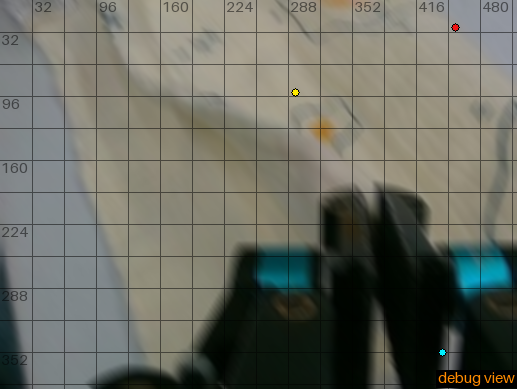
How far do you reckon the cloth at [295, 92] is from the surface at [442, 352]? 14.1 cm
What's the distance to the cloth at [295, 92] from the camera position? 20.0 cm
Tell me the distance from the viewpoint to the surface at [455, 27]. 18.5 cm
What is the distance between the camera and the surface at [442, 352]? 7.8 cm
